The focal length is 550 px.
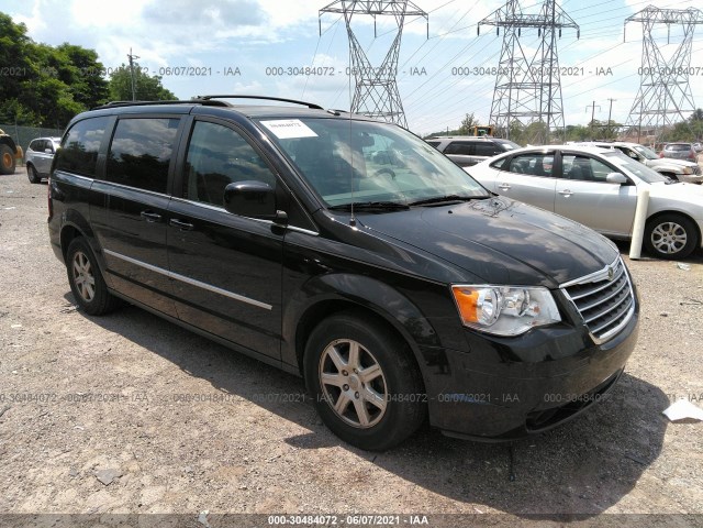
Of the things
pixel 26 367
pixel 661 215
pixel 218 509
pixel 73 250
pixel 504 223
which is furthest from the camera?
pixel 661 215

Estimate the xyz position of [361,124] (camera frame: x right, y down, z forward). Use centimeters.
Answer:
(8, -104, 407)

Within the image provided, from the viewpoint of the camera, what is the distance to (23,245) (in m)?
8.15

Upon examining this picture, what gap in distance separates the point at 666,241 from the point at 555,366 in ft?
21.3

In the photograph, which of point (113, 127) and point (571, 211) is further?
point (571, 211)

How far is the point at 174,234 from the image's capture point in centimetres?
379

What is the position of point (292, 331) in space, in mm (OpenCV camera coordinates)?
(-340, 390, 3152)

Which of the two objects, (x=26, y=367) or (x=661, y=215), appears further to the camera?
(x=661, y=215)

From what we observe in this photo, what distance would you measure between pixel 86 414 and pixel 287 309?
4.84 feet

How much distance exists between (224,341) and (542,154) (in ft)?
22.5

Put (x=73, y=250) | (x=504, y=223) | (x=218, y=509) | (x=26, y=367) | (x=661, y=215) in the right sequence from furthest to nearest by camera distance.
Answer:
(x=661, y=215), (x=73, y=250), (x=26, y=367), (x=504, y=223), (x=218, y=509)

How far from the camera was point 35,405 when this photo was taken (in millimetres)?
3500

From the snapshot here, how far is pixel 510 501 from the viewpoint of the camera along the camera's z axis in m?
2.62

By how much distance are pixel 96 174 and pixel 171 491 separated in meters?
3.06

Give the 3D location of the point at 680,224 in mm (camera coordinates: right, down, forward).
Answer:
(4689, -556, 7777)

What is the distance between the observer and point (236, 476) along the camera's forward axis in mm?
2805

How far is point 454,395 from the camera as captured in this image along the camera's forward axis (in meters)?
2.58

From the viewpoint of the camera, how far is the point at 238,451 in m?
3.02

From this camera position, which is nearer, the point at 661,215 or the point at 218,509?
the point at 218,509

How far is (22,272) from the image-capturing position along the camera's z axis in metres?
6.67

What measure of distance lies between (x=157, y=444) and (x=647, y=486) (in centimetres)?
260

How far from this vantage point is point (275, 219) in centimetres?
314

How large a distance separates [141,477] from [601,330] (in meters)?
2.45
